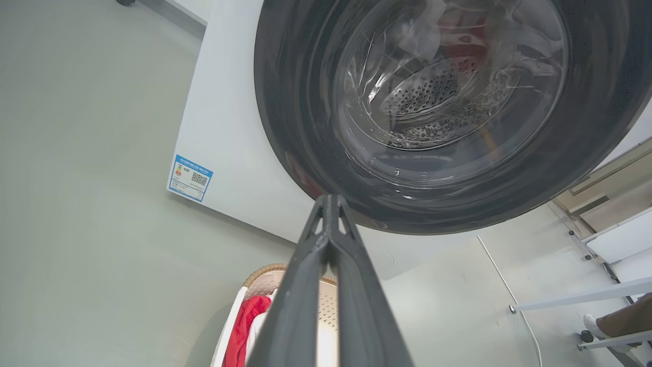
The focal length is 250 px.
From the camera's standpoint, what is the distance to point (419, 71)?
1.185 ft

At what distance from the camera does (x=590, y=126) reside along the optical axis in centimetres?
31.5

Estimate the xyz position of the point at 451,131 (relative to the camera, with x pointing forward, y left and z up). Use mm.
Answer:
(414, -210, 106)

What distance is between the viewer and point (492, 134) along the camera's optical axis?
0.392 metres

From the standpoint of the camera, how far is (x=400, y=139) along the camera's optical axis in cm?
43.1

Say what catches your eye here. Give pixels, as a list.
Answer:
- basket (264,278)

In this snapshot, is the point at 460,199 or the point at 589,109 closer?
the point at 589,109

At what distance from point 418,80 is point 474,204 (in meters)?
0.231

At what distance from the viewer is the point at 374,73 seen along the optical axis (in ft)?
1.184

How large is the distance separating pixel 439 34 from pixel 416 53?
36mm

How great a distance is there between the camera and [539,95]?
0.331 m

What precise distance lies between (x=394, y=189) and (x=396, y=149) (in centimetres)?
7.1

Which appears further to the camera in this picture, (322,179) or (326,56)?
(322,179)

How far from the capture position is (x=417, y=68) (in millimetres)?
358

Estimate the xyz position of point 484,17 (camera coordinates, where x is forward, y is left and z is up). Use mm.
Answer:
(302, -200, 224)

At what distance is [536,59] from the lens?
311mm

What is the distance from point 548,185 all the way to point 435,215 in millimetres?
176
